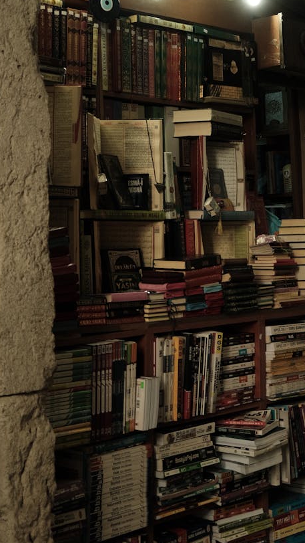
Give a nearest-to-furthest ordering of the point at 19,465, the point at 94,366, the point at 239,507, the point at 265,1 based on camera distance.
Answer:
the point at 19,465 < the point at 94,366 < the point at 239,507 < the point at 265,1

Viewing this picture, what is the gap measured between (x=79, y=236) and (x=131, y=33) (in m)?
1.22

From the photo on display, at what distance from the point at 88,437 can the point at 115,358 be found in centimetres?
34

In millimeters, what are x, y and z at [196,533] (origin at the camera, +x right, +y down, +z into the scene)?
(207, 1214, 3896)

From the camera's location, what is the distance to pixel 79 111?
3.72m

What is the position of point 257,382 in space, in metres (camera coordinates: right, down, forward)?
(0.55, 0.57, 4.29)

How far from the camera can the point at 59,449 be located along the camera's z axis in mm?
3365

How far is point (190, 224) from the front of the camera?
14.6 ft

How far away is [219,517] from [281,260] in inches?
55.2

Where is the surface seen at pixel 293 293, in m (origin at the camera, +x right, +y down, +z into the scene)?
(0.79, 0.12, 4.57)

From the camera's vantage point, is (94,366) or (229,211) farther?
(229,211)

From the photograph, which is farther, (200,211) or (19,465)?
(200,211)

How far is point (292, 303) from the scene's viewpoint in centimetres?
447

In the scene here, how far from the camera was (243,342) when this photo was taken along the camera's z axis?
4.20 m

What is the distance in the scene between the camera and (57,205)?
149 inches

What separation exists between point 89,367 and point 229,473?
1.04 m

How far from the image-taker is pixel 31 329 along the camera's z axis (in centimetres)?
257

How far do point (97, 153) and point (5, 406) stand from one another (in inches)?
70.6

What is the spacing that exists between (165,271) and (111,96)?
3.23 feet

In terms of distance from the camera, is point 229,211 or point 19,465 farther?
point 229,211

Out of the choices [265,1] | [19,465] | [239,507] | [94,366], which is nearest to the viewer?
[19,465]

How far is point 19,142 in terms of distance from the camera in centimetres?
251

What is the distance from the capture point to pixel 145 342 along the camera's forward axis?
12.1ft
